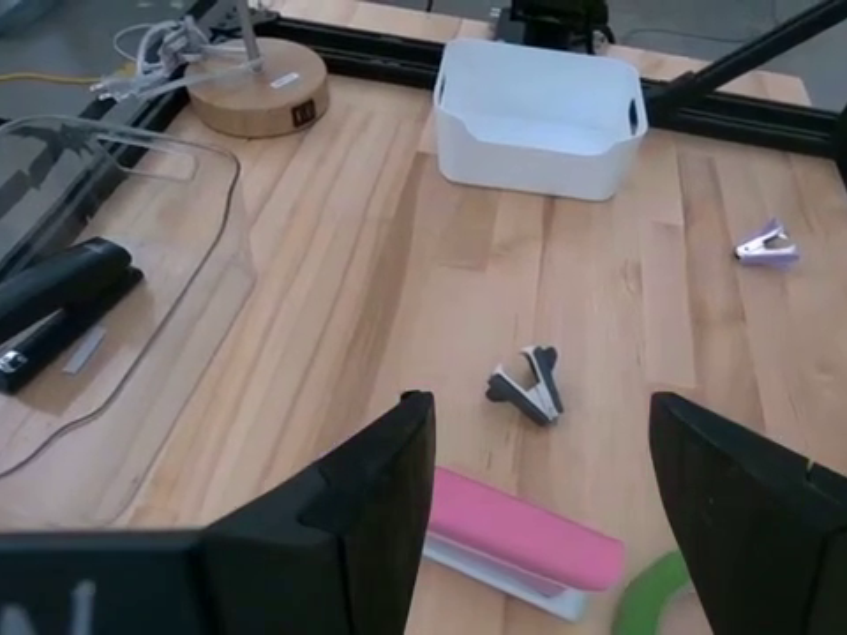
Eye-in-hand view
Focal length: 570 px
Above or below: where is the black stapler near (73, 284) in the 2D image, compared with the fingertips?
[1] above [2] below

[1] above

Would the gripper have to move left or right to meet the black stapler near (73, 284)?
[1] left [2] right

[1] left

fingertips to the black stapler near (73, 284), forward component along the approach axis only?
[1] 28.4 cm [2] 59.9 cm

[1] 28.4 cm

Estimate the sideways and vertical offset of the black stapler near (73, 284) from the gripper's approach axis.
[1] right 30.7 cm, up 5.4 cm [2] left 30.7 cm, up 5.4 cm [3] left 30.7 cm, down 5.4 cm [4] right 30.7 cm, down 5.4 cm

[3] left 30.7 cm, down 5.4 cm

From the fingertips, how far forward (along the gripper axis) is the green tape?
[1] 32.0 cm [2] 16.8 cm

[2] 16.8 cm

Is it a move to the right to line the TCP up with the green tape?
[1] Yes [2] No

[1] Yes

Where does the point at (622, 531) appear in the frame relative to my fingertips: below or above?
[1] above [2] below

[2] below

